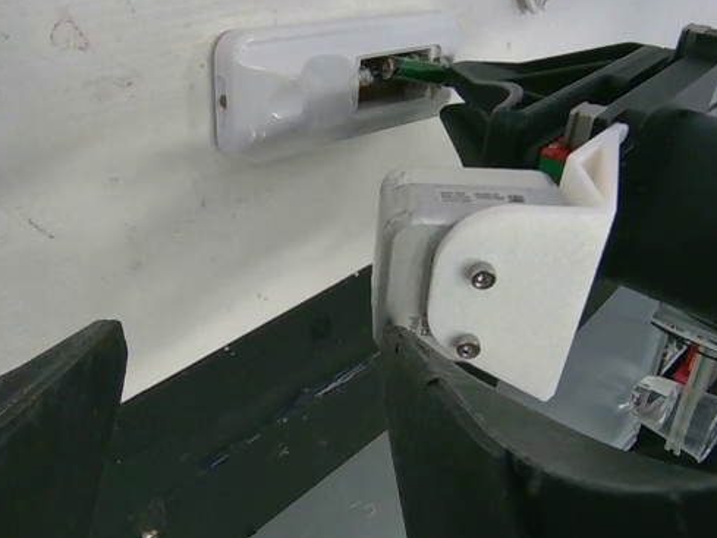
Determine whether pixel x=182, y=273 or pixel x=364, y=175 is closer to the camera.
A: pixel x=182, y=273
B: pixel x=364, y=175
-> A
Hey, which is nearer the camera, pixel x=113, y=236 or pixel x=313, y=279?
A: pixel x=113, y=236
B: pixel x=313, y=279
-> A
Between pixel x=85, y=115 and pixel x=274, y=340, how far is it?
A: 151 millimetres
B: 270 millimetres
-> A
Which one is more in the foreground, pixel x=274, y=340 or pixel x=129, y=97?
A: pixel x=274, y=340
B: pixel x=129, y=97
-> B
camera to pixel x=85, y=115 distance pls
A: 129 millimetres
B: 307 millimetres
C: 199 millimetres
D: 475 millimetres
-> C
